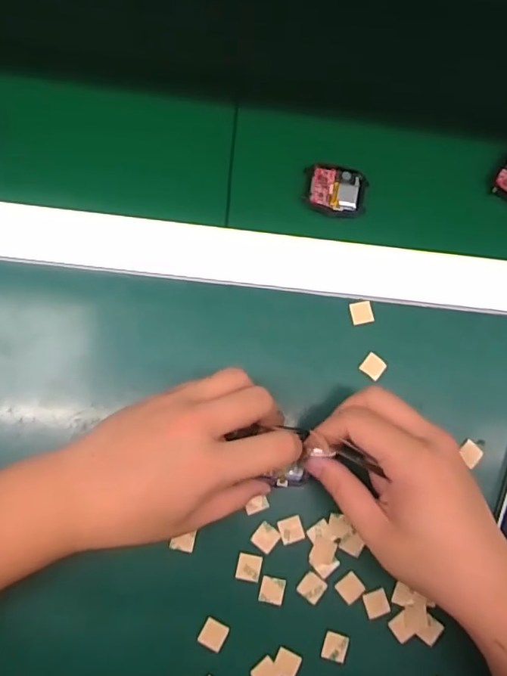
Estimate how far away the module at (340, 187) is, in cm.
38.7
